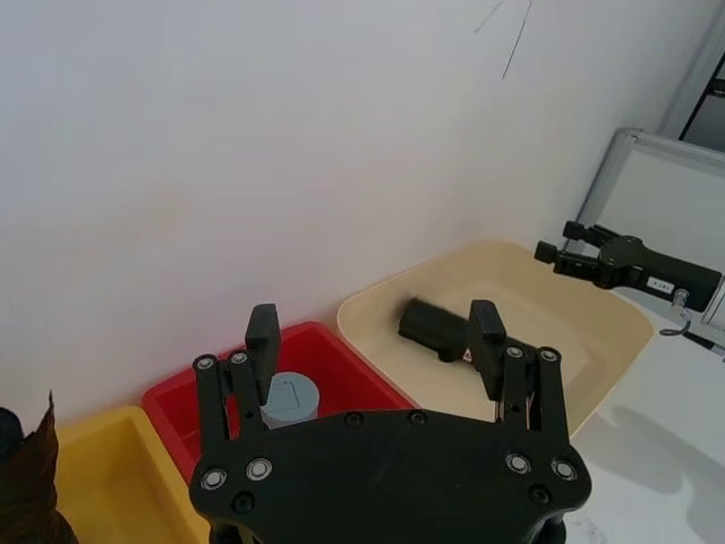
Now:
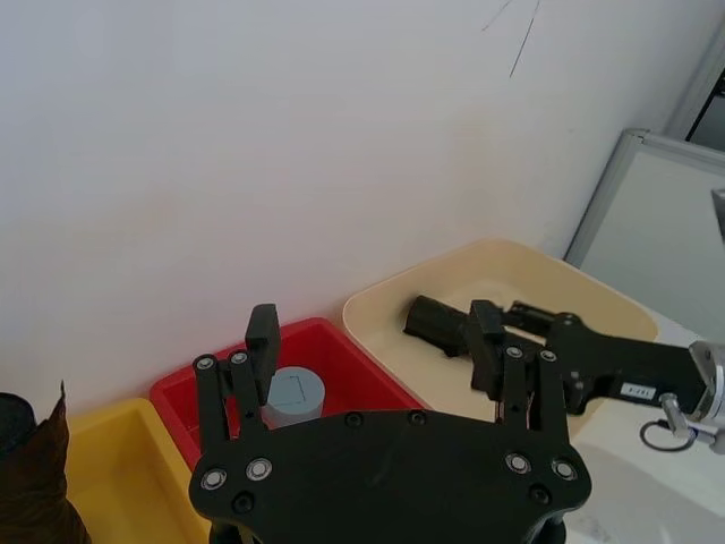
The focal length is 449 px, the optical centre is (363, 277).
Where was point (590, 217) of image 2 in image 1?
[585, 216]
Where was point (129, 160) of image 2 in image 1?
[118, 167]
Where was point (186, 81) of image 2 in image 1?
[174, 87]
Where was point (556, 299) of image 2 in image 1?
[551, 301]
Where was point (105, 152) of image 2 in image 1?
[93, 159]
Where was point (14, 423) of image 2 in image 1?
[1, 436]
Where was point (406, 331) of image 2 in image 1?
[400, 334]
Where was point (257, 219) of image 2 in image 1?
[249, 224]
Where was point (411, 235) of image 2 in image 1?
[405, 237]
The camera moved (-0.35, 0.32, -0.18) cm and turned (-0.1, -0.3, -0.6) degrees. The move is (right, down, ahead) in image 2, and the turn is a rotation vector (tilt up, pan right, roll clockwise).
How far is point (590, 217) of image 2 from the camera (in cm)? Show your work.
In image 1: (585, 216)
Lens distortion: small
Corrected for the turn = (585, 216) rotated by (0.1, 0.3, 0.6) degrees = (589, 217)
Parallax in x = 589 − 590 = -1 px, too small to triangulate
Depth by eye ≈ 90.4 cm
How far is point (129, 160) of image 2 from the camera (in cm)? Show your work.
In image 1: (118, 167)
Lens distortion: small
Corrected for the turn = (118, 167) rotated by (0.1, 0.3, 0.6) degrees = (122, 164)
Parallax in x = 122 − 129 = -7 px, too small to triangulate
Depth by eye ≈ 27.7 cm
